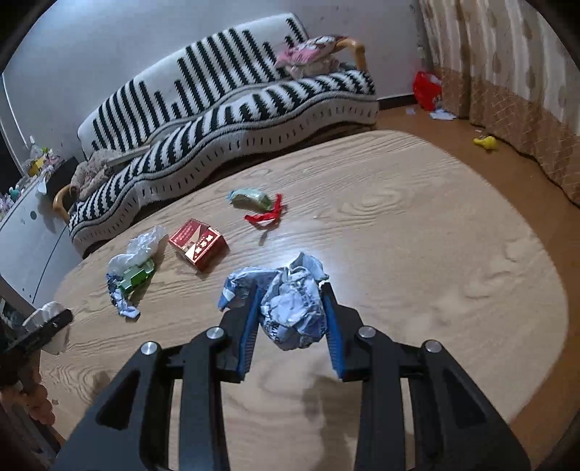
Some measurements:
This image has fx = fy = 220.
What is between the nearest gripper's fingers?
A crumpled, silvery-blue wrapper

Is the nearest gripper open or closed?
It is partly open, with its fingers apart around an object.

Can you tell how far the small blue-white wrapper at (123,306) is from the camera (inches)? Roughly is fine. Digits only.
10

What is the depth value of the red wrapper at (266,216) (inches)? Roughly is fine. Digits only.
12

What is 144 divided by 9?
16

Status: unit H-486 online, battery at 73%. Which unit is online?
H-486

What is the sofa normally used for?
Sitting or lounging

